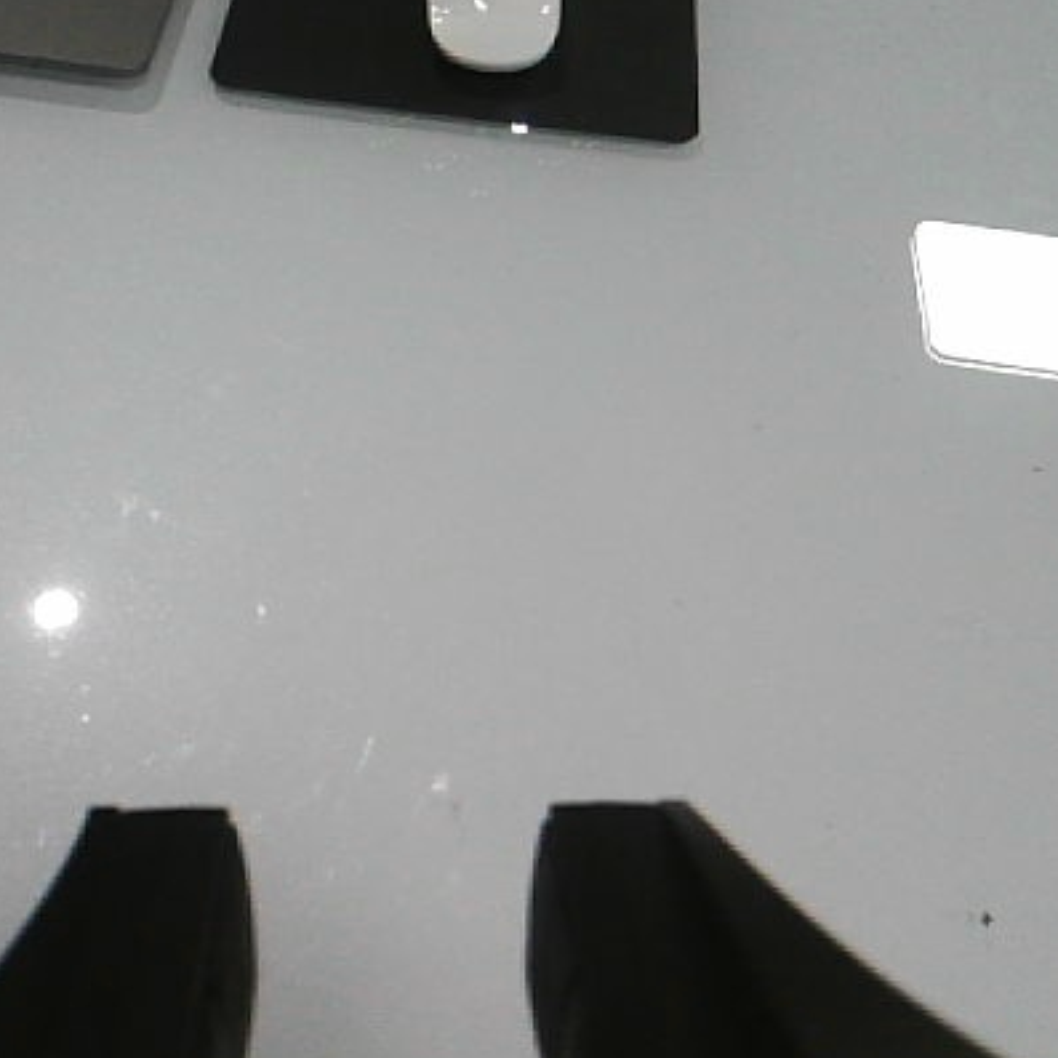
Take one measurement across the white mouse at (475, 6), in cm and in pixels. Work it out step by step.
Physical span ≈ 5.5 cm
Opposite edges: (430, 6), (558, 6)
Span in pixels = 558 − 430 = 128 px
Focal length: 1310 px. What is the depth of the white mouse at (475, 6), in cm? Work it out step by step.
Distance from the camera = focal length × physical span / span in pixels = 1310 × 5.5 / 128 = 56.3 cm
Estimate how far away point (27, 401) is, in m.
0.457
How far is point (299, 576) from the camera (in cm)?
42.2
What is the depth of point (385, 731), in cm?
39.2
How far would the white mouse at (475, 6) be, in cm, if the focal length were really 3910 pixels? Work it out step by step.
Distance from the camera = focal length × physical span / span in pixels = 3910 × 5.5 / 128 = 168.0 cm
